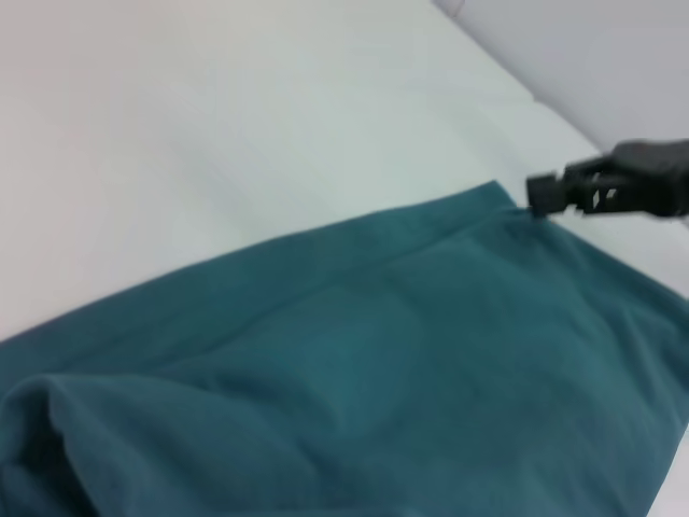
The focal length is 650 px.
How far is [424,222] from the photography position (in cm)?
49.1

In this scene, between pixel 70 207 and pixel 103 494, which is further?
pixel 70 207

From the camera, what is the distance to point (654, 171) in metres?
0.48

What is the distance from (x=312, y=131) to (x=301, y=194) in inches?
3.72

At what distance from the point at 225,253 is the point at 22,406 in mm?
143

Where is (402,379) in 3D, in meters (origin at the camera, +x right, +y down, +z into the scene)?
(0.034, 0.062, 0.347)

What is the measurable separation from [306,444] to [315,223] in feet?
0.57

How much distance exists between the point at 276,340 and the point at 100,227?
105 millimetres

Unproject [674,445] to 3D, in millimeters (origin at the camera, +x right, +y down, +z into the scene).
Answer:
(220, 119, 432)

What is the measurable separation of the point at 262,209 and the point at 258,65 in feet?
0.66

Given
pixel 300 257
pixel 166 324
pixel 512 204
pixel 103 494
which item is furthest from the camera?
pixel 512 204

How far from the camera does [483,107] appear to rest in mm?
780

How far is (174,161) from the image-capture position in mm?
400

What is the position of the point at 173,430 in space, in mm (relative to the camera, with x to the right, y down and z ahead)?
(-64, 66, 258)

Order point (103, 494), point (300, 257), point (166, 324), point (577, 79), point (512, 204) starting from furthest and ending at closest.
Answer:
1. point (577, 79)
2. point (512, 204)
3. point (300, 257)
4. point (166, 324)
5. point (103, 494)

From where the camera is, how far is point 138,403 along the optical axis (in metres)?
0.26

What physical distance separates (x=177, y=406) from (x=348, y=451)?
3.09 inches

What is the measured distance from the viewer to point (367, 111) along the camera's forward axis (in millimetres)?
602

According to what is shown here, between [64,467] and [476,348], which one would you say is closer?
[64,467]

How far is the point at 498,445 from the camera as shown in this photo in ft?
1.13

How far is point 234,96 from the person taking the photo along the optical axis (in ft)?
1.63

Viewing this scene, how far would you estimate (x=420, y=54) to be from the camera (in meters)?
0.81
